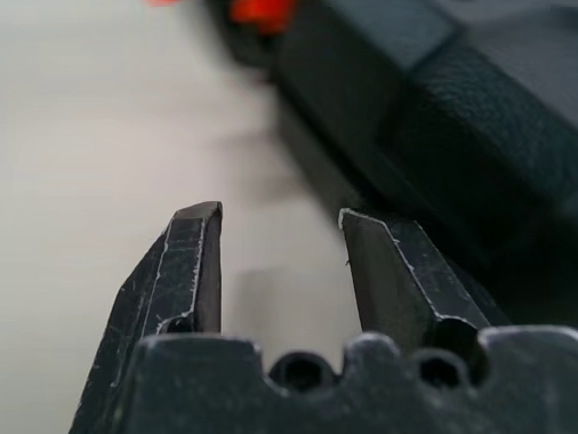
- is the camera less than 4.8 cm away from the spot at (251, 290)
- No
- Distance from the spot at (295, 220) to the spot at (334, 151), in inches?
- 0.8 in
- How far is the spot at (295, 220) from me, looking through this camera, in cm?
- 11.7 cm
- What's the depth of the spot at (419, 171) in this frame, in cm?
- 8.5 cm
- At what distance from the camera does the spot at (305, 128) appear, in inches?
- 4.7 in
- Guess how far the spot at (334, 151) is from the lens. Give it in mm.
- 110 mm
